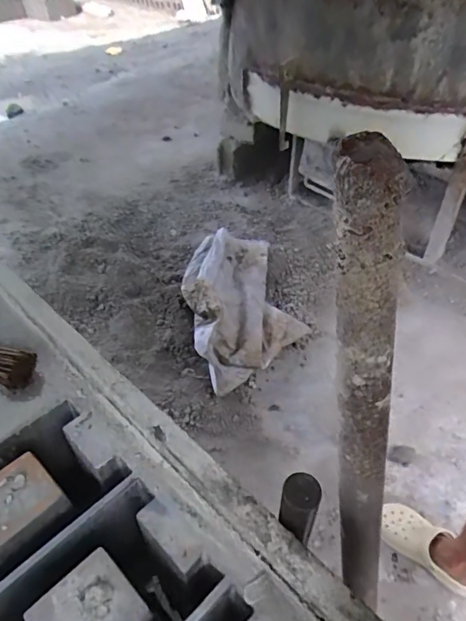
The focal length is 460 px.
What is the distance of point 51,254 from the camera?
1.893 metres

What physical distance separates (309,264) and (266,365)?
1.753 ft

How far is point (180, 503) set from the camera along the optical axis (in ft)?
1.364

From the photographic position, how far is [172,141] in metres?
2.698

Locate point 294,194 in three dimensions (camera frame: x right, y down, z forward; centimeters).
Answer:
(28.5, -53.9, 211.9)

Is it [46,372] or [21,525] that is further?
[46,372]

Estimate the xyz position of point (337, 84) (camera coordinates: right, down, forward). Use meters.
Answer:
(0.318, -0.688, 1.383)

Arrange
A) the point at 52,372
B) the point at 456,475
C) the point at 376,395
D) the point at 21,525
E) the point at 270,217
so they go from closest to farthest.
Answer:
the point at 376,395 → the point at 21,525 → the point at 52,372 → the point at 456,475 → the point at 270,217

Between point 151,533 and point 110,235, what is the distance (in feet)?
5.610

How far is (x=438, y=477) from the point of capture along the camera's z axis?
124.8 cm

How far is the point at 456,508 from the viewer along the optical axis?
117.6 cm

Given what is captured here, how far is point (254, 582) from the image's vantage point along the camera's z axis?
0.367 metres

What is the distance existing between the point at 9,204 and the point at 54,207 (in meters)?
0.244

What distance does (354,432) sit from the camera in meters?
0.357

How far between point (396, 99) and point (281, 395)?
95.5 cm

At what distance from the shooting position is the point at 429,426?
135.3 cm

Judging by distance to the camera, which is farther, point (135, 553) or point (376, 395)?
point (135, 553)

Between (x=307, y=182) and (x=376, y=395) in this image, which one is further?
(x=307, y=182)

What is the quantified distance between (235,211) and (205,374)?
34.87 inches

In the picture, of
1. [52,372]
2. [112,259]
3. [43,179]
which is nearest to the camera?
[52,372]

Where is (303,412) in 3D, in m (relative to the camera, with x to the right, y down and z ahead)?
(0.216, 0.310, 1.393)

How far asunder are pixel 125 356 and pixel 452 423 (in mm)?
1042

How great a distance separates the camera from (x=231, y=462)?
1.280 m
